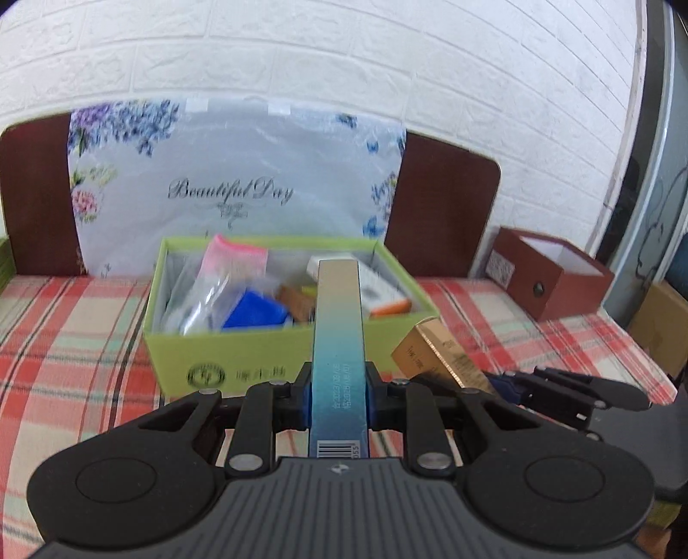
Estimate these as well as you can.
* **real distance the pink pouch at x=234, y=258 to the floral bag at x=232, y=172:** 13 centimeters
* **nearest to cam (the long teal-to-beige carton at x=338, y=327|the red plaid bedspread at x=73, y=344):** the long teal-to-beige carton
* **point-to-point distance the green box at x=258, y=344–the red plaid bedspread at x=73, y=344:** 24 centimeters
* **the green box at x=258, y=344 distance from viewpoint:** 25 centimeters
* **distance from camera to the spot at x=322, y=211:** 44 centimeters
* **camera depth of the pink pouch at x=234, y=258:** 33 centimeters
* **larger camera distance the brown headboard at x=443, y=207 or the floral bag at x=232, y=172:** the brown headboard
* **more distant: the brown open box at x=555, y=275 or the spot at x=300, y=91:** the brown open box at x=555, y=275
